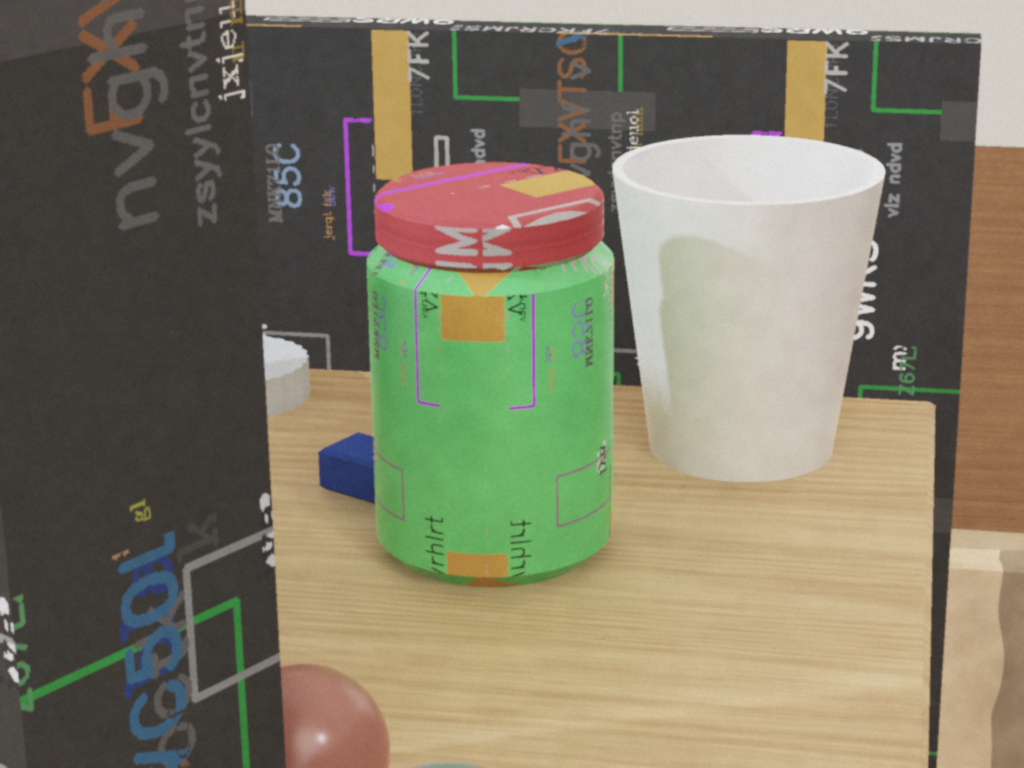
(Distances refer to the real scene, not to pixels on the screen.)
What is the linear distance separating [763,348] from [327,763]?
0.245 meters

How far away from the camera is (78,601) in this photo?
1.388ft

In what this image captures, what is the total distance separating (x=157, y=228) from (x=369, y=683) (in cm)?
19.7

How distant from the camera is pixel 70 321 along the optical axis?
40.6 cm

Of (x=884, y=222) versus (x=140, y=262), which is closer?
(x=140, y=262)

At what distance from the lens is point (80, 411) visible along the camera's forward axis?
41.3 cm

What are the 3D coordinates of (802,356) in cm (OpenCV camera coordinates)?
(9.0, -0.8, 68.7)

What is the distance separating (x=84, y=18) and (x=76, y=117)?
18 millimetres

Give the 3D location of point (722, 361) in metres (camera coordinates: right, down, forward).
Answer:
(0.065, -0.007, 0.686)

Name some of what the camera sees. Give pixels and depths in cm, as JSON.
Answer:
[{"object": "jar", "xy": [491, 372], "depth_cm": 60.6}]

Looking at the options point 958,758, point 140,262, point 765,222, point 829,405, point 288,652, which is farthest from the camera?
point 958,758

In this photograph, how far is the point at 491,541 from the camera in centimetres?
62.3

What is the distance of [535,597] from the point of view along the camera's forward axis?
0.628m

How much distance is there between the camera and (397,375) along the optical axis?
0.618m

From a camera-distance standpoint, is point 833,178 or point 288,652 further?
point 833,178

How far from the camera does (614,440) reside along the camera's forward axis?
0.739m

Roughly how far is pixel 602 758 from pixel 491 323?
125mm

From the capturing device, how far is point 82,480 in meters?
0.417
